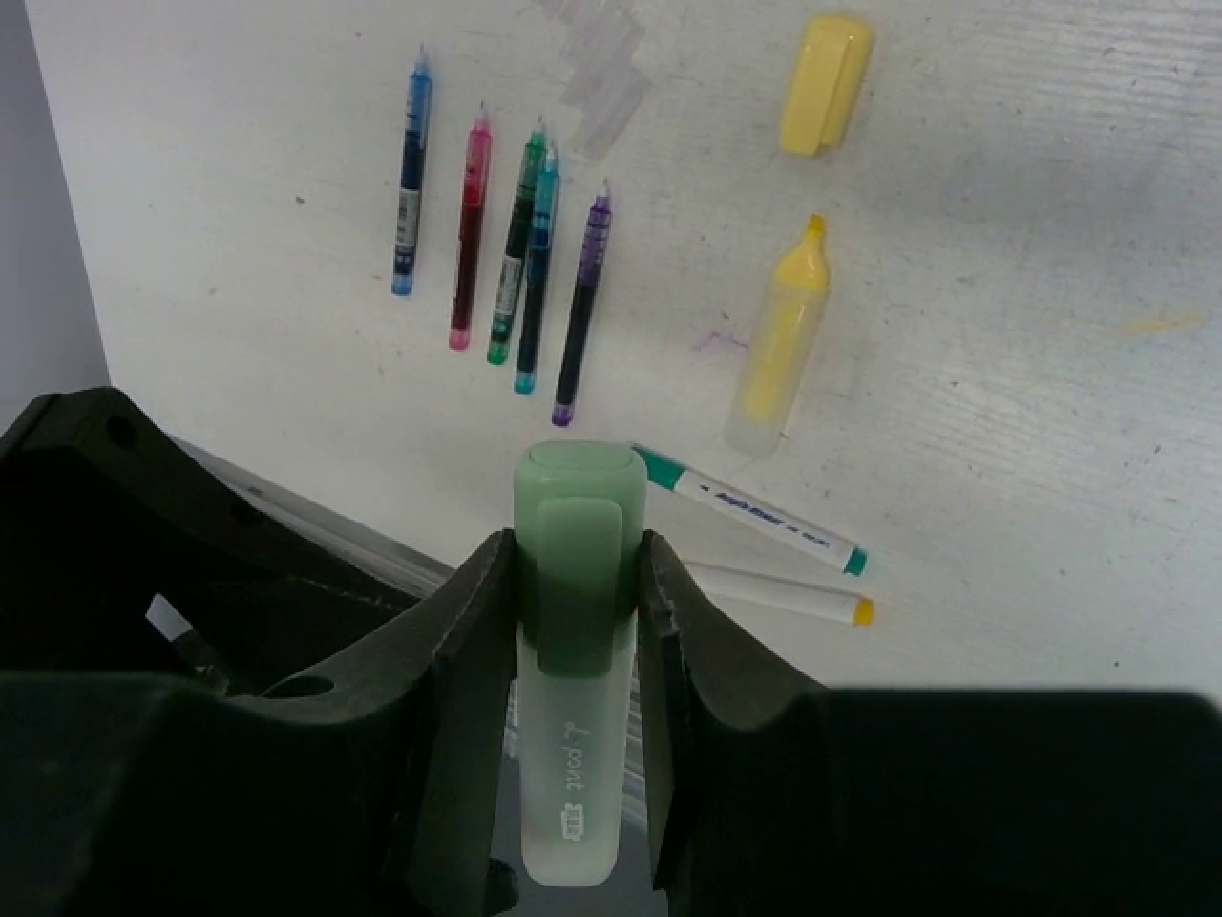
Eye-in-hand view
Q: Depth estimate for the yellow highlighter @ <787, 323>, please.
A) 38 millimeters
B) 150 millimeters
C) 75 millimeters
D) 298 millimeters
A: D
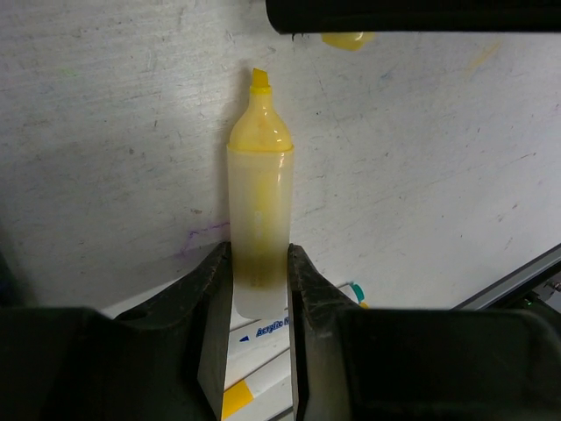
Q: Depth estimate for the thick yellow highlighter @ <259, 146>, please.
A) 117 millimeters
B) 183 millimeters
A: A
